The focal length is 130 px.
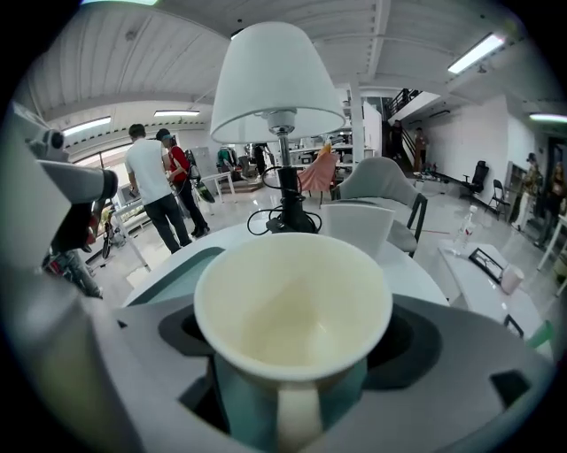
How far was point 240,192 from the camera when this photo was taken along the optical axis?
13.051 feet

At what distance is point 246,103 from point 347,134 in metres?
3.44

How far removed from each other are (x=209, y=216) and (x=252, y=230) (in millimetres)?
2721

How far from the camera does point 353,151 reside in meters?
2.55

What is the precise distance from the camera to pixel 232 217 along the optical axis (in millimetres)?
2339

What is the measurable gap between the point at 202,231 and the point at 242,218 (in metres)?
0.68

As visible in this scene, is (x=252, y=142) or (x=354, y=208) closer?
(x=354, y=208)

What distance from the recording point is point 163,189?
3.460 feet

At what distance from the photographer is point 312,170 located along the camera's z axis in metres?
1.89

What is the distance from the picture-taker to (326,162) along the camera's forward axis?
5.783 ft

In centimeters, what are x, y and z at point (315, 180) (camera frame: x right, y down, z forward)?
(44.6, -69.2, 195.0)

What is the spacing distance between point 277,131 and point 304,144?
342.8 centimetres

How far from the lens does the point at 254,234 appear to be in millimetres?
274

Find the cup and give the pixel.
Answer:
[292, 292]

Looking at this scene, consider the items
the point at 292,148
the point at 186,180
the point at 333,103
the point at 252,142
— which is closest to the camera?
the point at 333,103

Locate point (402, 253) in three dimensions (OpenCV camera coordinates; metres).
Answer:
(0.189, 0.046, 0.176)

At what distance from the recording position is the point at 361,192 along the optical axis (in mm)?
795

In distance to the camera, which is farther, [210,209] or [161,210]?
[210,209]
